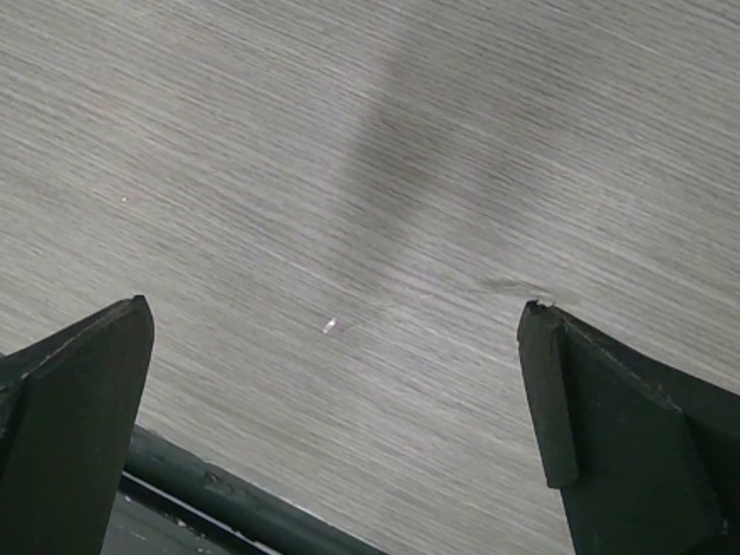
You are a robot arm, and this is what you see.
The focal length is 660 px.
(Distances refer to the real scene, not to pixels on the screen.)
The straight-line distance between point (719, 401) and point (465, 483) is 23.0 cm.
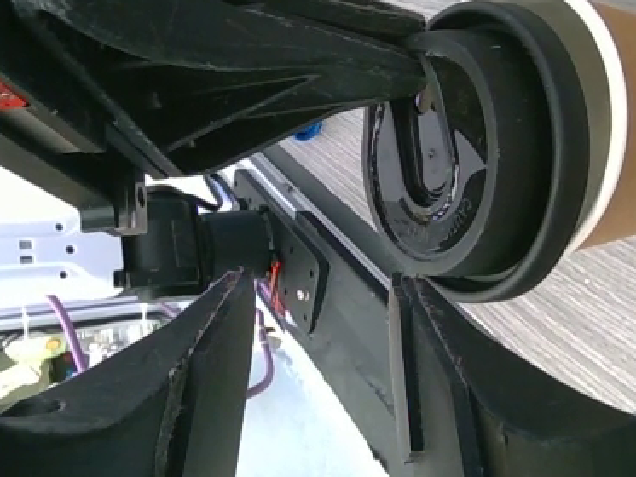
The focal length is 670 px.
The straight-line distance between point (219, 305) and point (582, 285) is 21.7 cm.
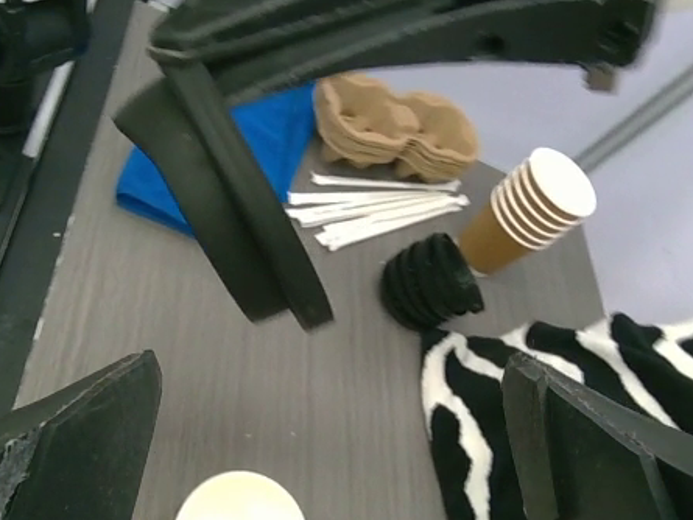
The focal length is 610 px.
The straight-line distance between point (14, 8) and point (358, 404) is 40.9 cm.
